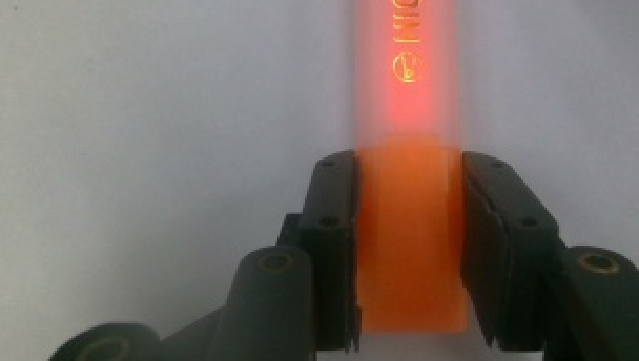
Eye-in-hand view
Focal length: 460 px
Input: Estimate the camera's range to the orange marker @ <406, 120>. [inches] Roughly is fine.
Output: About 3 in.
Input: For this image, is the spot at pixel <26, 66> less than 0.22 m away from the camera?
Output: yes
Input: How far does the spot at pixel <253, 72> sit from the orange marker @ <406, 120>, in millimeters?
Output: That's roughly 54 mm.
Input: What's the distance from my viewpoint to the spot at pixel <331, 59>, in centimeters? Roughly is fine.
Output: Looks like 12 cm.
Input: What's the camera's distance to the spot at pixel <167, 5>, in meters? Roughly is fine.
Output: It's roughly 0.13 m from the lens.
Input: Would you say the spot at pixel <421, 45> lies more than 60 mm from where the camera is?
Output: yes
